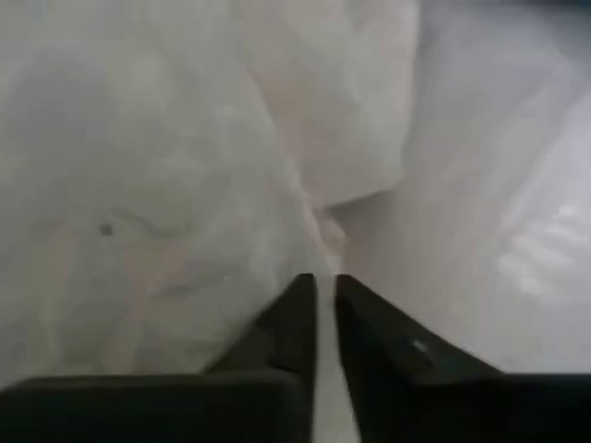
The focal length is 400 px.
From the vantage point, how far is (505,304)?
5.58 inches

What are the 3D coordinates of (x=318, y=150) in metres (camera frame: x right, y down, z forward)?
(0.009, -0.028, 0.157)

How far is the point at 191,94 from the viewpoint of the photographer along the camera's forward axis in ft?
0.467

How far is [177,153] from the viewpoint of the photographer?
13.5 centimetres

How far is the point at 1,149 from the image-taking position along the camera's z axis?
0.418 feet

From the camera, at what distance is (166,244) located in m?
0.127

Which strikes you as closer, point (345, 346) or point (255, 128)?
point (345, 346)

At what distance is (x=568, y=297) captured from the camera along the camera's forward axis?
0.134 metres

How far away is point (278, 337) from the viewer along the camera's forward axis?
0.070 metres

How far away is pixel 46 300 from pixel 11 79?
3.04 inches

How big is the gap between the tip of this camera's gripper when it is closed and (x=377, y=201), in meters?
0.074

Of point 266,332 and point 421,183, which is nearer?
point 266,332

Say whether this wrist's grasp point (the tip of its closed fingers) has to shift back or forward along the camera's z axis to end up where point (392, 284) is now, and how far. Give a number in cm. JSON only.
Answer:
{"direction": "forward", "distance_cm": 4.8}

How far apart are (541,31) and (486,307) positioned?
0.135m

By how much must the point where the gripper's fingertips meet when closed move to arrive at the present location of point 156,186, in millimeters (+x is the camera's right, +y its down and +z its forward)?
(-54, -32, 21)

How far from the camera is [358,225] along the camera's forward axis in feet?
0.554

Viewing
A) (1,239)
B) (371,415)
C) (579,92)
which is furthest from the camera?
(579,92)

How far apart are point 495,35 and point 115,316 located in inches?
8.25

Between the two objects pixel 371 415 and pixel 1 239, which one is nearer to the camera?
pixel 371 415

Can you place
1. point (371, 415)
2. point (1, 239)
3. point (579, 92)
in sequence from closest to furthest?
point (371, 415)
point (1, 239)
point (579, 92)

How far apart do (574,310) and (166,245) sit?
135 millimetres

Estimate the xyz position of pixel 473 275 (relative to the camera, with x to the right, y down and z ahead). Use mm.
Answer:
(67, 20, 151)

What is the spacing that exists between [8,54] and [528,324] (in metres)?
0.202

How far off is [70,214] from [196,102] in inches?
2.24

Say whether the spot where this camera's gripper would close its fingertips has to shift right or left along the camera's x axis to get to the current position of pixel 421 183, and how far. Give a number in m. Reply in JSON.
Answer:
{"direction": "right", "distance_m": 0.046}

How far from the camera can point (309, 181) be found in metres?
0.154

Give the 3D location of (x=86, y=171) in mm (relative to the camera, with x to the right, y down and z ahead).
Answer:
(-69, -16, 130)
